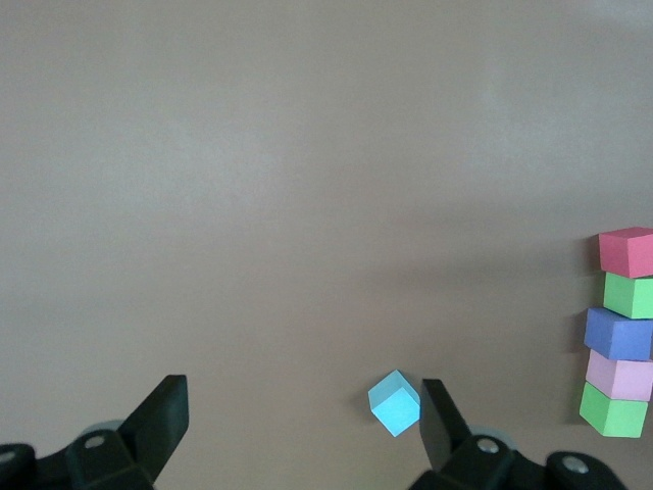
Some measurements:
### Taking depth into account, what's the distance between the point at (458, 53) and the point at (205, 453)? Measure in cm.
76.2

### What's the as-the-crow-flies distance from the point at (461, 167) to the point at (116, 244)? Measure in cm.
54.8

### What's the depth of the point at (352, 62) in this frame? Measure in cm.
57.5

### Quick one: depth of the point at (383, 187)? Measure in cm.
60.4

